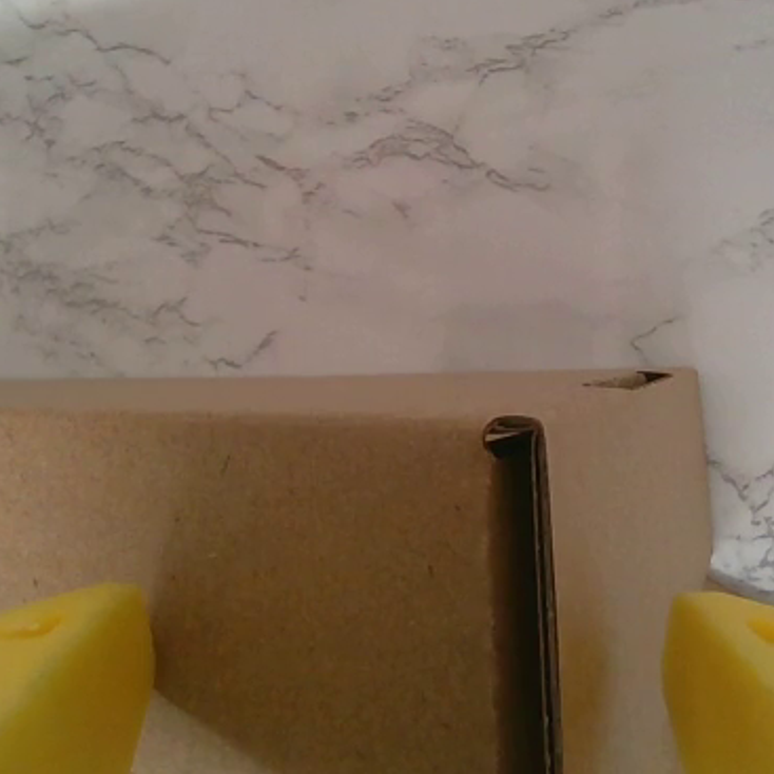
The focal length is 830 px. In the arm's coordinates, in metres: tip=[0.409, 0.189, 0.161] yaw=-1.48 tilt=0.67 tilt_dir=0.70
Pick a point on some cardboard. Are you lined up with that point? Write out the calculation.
Cardboard: pixel (357, 553)
Spot straight below the gripper: (407, 628)
Gap right in the image ~ -0.002 m
Gap up in the image ~ 0.010 m
Image right, in the arm's axes = (cos(yaw), sin(yaw)) = (cos(-1.48), sin(-1.48)) = (0.091, -0.996)
Image up, in the arm's axes = (-sin(yaw), cos(yaw)) = (0.996, 0.091)
Move = gap right * image right + gap up * image up = -0.002 * (0.091, -0.996) + 0.010 * (0.996, 0.091) = (0.010, 0.003) m
Goal = tip + move = (0.409, 0.189) + (0.010, 0.003) = (0.419, 0.192) m
Length of the move = sqrt(0.010**2 + 0.003**2) = 0.010 m
Lined up (within 0.02 m)? 0.010 < 0.02, so yes
